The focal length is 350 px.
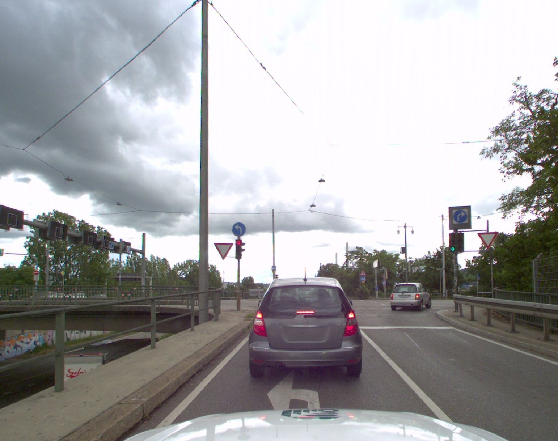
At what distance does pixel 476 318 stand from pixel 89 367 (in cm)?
1881

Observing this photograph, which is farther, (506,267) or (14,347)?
(14,347)

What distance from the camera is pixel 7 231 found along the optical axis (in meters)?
24.7

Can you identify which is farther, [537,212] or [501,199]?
[501,199]

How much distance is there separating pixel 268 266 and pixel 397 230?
1905 centimetres

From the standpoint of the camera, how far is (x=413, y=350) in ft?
22.7

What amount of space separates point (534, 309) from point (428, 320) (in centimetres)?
499

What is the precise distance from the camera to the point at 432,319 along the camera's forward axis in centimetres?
1277

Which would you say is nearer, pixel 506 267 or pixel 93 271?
pixel 506 267

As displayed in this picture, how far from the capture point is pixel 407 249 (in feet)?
94.2

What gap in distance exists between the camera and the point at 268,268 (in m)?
43.4

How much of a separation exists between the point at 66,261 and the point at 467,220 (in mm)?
88601

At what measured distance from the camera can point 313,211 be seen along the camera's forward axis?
123ft

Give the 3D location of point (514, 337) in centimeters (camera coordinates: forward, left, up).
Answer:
(755, -556, -269)

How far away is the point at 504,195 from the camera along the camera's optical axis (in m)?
18.7

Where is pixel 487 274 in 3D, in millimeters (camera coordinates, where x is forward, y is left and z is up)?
(48382, -30534, -7625)

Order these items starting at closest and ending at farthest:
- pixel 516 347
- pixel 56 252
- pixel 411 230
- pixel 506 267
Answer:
pixel 516 347, pixel 506 267, pixel 411 230, pixel 56 252

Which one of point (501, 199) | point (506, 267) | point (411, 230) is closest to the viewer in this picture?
point (506, 267)

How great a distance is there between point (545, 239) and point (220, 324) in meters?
14.4

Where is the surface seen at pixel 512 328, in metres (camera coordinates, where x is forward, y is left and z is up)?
(8.47, -6.18, -2.78)

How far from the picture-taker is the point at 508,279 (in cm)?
1391

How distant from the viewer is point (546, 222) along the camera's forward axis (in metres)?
16.4

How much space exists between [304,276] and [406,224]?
25.1 meters
